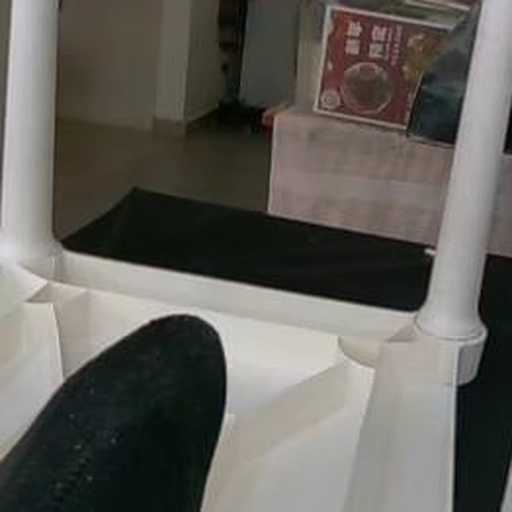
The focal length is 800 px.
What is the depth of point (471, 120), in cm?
50.1
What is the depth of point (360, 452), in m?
0.44
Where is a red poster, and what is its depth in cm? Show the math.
Position in the image: (378, 55)
Opposite edges: (370, 121), (388, 15)
Size in the image = sqrt((388 - 370)**2 + (121 - 15)**2) = 108 px
Actual size ~ 18.1 cm
Depth = focal length * actual size / size in the image = 800 * 18.1 / 108 = 134.1 cm
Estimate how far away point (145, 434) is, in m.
0.09
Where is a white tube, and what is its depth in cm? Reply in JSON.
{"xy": [26, 235], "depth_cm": 58.1}
